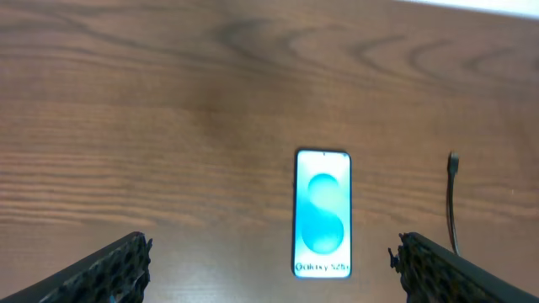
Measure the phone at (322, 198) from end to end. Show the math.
Real size ≈ 16.0 cm
Endpoints: (322, 150), (322, 278)
Size in pixels = 278 - 150 = 128 px
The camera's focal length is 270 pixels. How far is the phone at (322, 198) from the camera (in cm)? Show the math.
Distance from the camera = focal length * real size / size in pixels = 270 * 16.0 / 128 = 33.8 cm
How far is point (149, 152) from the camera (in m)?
0.333
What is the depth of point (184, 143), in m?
0.341
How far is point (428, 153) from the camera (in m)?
0.397
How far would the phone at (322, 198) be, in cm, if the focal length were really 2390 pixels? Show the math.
Distance from the camera = focal length * real size / size in pixels = 2390 * 16.0 / 128 = 298.8 cm
